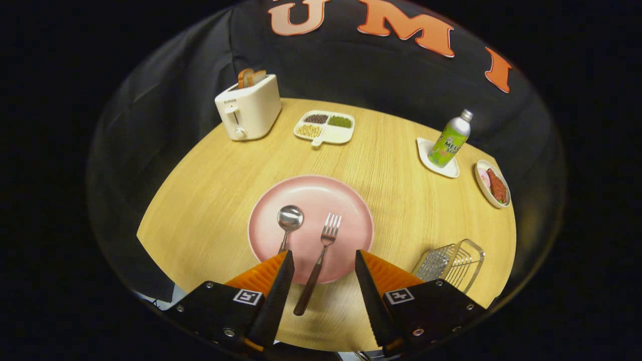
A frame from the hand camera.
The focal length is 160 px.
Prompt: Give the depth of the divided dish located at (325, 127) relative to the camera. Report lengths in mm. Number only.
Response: 429

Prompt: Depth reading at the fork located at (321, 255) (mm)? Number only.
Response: 228

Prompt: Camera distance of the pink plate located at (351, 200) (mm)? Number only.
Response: 284

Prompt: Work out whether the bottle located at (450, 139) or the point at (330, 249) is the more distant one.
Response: bottle located at (450, 139)

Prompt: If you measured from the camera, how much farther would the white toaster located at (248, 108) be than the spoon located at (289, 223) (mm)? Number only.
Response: 51

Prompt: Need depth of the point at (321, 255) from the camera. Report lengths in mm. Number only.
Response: 228

